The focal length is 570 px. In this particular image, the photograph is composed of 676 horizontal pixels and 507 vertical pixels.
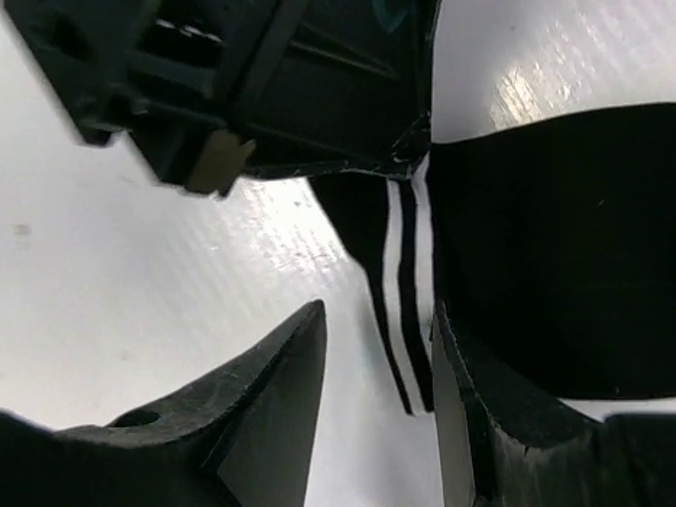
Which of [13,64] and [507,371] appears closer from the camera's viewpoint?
[507,371]

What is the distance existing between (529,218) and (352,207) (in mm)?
52

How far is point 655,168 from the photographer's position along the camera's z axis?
149mm

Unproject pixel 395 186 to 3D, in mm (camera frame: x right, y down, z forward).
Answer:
(17, -20, 168)

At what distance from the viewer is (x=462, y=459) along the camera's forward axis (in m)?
0.08

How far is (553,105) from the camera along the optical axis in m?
0.16

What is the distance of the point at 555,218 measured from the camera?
0.515 feet

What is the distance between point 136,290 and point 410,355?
0.09 m

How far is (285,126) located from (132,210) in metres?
0.10

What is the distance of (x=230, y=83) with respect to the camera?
7.9 cm

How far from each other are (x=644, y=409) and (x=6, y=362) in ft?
0.68

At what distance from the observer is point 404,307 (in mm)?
171

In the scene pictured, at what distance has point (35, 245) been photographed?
0.20m

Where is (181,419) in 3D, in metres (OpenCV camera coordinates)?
(-0.021, 0.022, 0.078)

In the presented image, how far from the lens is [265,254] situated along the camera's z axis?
181mm

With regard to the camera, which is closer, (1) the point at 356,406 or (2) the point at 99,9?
(2) the point at 99,9

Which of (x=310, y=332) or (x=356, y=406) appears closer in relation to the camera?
(x=310, y=332)

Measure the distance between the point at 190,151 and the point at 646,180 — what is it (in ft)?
0.42

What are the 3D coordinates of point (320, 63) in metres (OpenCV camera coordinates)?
(-0.003, -0.034, 0.103)

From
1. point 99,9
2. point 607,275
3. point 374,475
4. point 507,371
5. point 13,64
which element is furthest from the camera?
point 13,64

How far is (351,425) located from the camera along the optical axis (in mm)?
178

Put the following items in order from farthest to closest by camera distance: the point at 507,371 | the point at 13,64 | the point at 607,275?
the point at 13,64
the point at 607,275
the point at 507,371

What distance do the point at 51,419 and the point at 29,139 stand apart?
0.10m
